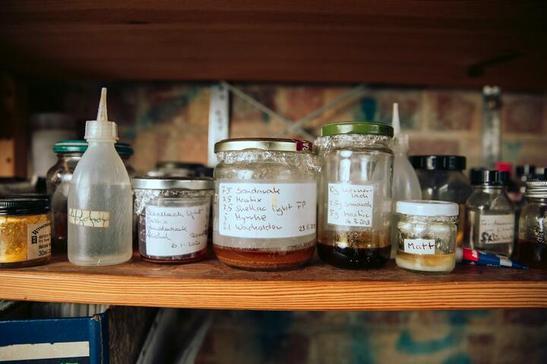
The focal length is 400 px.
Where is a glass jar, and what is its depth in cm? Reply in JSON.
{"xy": [355, 195], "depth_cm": 31.0}
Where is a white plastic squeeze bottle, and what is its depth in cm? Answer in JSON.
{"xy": [99, 199], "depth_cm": 31.5}
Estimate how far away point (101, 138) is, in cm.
32.0
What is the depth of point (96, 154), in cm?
32.2
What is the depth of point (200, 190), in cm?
33.0
